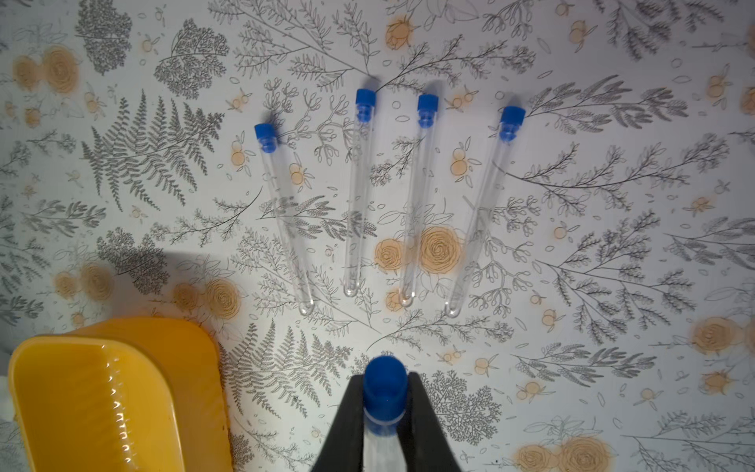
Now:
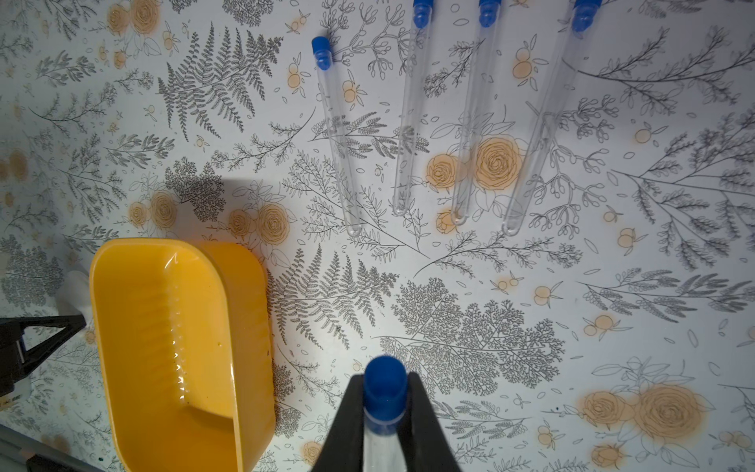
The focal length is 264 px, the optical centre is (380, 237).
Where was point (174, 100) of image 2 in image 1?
[103, 167]
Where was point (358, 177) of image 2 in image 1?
[308, 256]
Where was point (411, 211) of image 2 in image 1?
[362, 289]
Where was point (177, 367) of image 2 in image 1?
[125, 448]
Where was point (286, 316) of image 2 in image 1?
[241, 387]
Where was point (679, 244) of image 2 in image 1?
[590, 324]
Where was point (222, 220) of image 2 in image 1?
[166, 293]
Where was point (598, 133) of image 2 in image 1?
[524, 228]
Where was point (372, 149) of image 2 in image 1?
[321, 230]
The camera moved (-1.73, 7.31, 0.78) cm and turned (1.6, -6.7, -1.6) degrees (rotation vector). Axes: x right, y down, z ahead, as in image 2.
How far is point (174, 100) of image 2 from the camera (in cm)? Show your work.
Match in image 1: (103, 167)
Lens distortion: small, but non-square pixels can throw off triangulation
Depth by eye ~ 28.2 cm
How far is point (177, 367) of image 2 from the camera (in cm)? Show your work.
Match in image 1: (125, 448)
Lens distortion: small, but non-square pixels can throw off triangulation
Depth by eye ~ 32.2 cm
